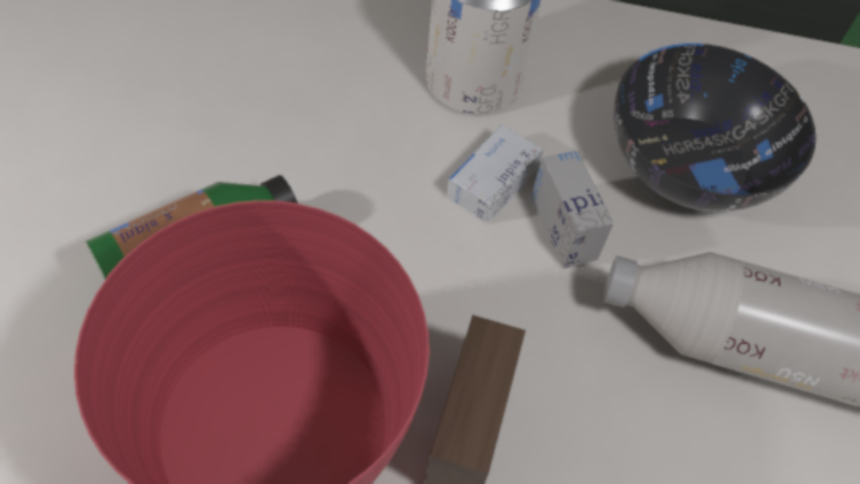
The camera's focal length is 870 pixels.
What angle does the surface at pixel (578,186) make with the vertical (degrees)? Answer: 90 degrees
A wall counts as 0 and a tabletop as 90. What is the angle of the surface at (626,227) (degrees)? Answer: 90 degrees
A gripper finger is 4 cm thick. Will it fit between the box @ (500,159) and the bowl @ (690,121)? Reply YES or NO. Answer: YES
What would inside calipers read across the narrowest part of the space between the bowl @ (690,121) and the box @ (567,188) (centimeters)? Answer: 3 cm
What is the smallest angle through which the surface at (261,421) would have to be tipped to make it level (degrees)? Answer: 0 degrees
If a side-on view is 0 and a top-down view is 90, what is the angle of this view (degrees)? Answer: 57 degrees
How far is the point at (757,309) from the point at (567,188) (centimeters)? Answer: 14 cm
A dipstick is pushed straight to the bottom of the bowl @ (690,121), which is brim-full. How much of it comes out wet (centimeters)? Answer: 5 cm
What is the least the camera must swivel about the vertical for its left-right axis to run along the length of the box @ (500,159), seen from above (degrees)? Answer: 53 degrees
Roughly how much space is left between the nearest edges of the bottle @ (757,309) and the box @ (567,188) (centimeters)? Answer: 2 cm
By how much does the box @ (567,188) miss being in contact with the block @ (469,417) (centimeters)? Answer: 9 cm
